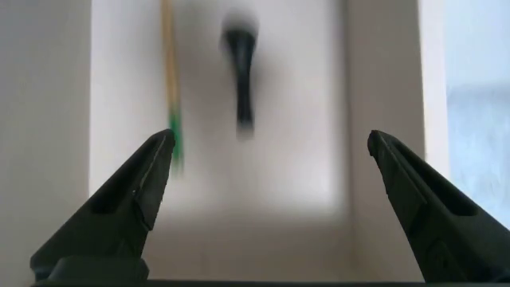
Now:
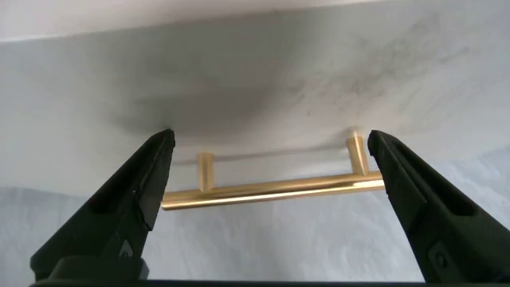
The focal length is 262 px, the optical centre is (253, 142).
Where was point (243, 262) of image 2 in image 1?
[192, 122]
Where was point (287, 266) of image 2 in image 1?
[221, 127]
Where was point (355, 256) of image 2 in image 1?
[266, 126]
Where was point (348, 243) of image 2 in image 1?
[263, 118]
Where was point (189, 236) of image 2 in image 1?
[156, 101]
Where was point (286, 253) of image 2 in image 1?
[221, 119]
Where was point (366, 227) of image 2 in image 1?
[278, 109]
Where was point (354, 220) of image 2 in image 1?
[270, 104]
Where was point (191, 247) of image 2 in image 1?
[157, 109]
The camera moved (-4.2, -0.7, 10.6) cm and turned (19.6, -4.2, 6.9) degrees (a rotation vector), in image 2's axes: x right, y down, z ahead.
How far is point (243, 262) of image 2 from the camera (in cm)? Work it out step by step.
In image 1: (192, 122)
Lens distortion: small
With the camera's turn undone = (192, 122) rotated by (-19.6, 4.2, -6.9) degrees = (214, 219)
Disparity in y = 219 - 262 = -43 px
Pixels from centre = 219 - 142 = 77 px
Depth = (focal length * move down - pixels from centre * move ahead) / disparity = (262 * (-0.7) - 77 * 10.6) / (-43) = (-183.4 - 816.2) / (-43) = -999.6 / (-43) = 23.2 cm
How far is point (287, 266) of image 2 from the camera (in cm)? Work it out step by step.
In image 1: (221, 127)
Lens distortion: small
With the camera's turn undone = (221, 127) rotated by (-19.6, 4.2, -6.9) degrees = (244, 221)
Disparity in y = 221 - 266 = -45 px
Pixels from centre = 221 - 142 = 79 px
Depth = (focal length * move down - pixels from centre * move ahead) / disparity = (262 * (-0.7) - 79 * 10.6) / (-45) = (-183.4 - 837.4) / (-45) = -1020.8 / (-45) = 22.7 cm
